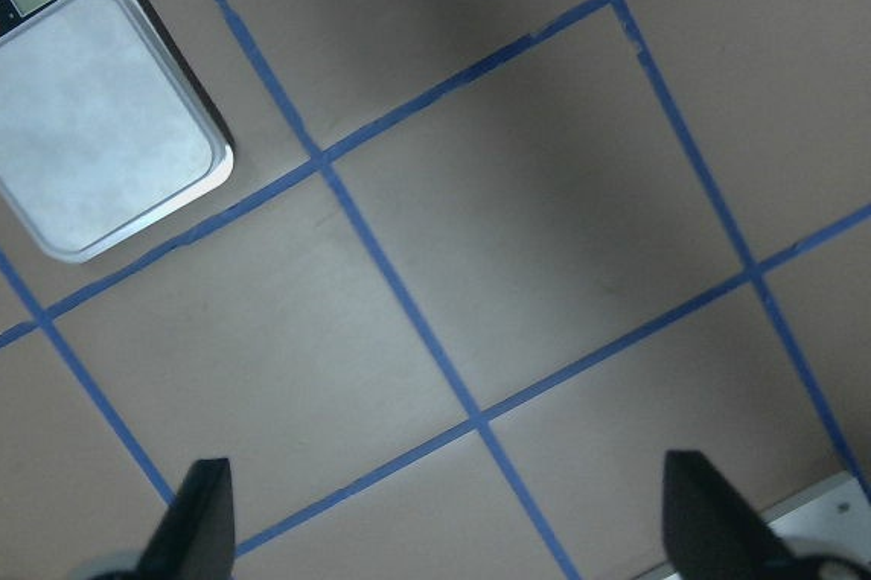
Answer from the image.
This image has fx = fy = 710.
the scale at <67, 89> vertical alignment error from the gripper's centerline, hand camera	up 11 cm
lateral correction for the scale at <67, 89>	left
tool tip to the scale at <67, 89> along axis	31 cm
